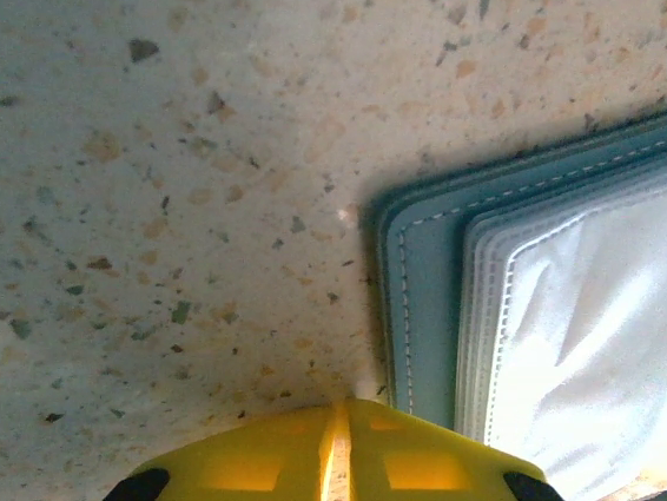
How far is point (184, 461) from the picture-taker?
0.07m

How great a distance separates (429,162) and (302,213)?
20mm

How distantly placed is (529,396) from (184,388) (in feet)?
0.22

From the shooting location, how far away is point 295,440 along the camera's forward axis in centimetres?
7.1

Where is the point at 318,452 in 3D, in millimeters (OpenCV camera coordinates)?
(-2, 30, 68)

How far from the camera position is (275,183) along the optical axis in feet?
0.20

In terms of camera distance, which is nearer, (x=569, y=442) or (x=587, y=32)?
(x=587, y=32)

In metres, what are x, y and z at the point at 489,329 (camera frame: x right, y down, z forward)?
(0.026, 0.013, 0.077)

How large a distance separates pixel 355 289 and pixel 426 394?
0.03 m

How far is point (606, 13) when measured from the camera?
6.5 centimetres

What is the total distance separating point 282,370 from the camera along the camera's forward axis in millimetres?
79

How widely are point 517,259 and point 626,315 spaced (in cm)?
3.7

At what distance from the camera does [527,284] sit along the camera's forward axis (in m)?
0.07

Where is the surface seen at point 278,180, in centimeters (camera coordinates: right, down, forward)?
(-0.7, -0.9, 6.1)

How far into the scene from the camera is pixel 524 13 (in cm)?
6.1

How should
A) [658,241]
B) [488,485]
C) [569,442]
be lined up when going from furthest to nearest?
1. [569,442]
2. [658,241]
3. [488,485]

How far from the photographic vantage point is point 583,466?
12.2 centimetres

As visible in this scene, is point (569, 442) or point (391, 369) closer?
point (391, 369)

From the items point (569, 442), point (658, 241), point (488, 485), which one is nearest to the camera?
point (488, 485)

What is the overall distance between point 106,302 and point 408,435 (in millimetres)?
50

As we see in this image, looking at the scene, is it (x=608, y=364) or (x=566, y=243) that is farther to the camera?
(x=608, y=364)

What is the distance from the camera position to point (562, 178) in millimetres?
74

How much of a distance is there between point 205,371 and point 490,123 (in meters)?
0.06
